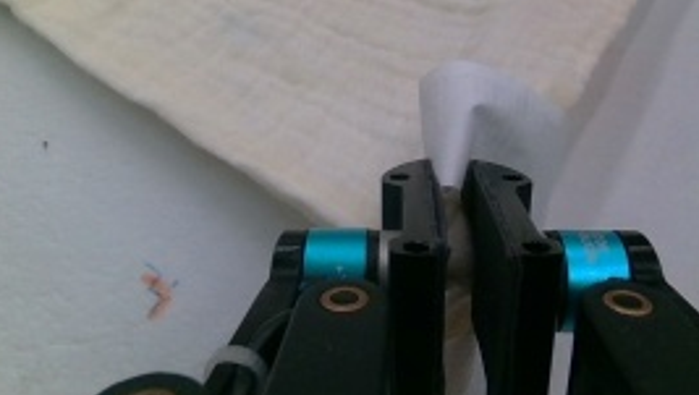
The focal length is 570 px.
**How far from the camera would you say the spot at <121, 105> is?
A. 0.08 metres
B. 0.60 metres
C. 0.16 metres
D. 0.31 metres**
C.

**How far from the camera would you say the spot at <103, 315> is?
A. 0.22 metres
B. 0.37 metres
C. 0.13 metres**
C.

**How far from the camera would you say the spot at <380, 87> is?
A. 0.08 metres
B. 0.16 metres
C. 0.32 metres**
B.

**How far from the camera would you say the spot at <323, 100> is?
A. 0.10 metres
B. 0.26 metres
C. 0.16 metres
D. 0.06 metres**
C.

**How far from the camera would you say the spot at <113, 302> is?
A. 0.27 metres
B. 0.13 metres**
B.

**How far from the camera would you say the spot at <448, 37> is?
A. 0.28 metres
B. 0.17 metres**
B.

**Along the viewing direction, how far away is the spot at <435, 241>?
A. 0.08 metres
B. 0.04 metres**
A.

